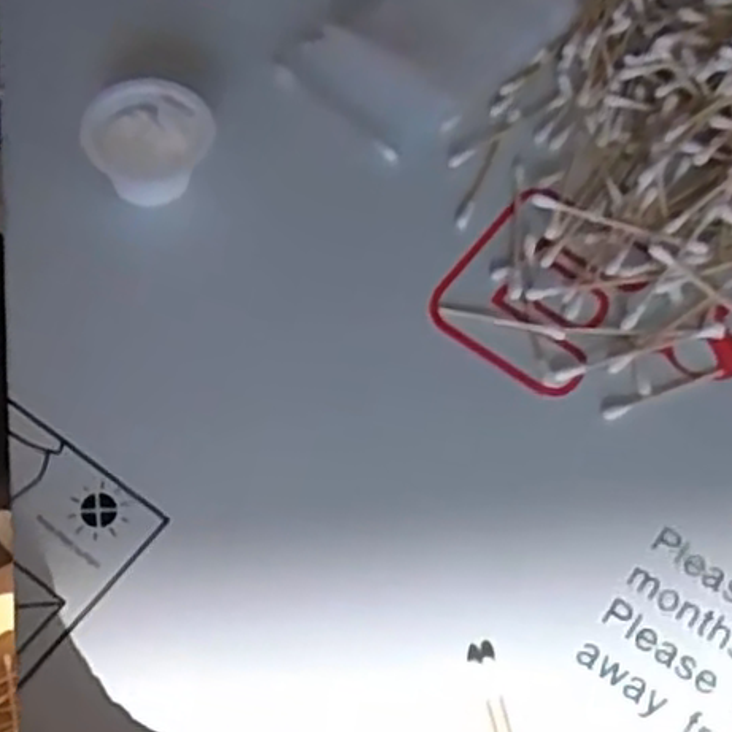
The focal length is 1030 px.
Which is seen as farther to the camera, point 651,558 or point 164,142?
point 164,142

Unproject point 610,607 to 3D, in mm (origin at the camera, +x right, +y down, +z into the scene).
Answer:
(88, 90, 386)

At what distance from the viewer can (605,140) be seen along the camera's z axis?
1.622ft

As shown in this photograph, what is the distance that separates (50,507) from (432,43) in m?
0.29

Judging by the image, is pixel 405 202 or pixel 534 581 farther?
pixel 405 202

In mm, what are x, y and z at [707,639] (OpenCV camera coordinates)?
(123, 101, 386)

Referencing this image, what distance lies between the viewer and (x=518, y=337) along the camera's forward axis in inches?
17.32

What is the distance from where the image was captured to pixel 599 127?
1.630 feet

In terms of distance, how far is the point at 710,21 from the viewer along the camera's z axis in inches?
19.76

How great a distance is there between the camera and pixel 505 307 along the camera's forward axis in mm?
447

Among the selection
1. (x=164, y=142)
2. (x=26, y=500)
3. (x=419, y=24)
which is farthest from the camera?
(x=419, y=24)

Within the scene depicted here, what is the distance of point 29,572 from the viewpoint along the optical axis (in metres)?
0.36

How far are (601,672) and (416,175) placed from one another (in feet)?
0.75

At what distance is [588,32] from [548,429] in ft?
0.64

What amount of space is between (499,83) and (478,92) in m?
0.01

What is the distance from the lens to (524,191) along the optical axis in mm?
478

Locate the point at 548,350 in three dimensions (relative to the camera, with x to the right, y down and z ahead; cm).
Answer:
(7.2, -0.5, 43.6)

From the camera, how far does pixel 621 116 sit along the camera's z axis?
1.646 ft

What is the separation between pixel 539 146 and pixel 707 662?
23.5 cm

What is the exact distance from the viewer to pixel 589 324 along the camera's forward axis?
1.466 ft

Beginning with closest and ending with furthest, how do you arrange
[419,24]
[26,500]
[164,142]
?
[26,500]
[164,142]
[419,24]

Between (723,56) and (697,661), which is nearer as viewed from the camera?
(697,661)

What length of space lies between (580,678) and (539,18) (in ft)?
1.01
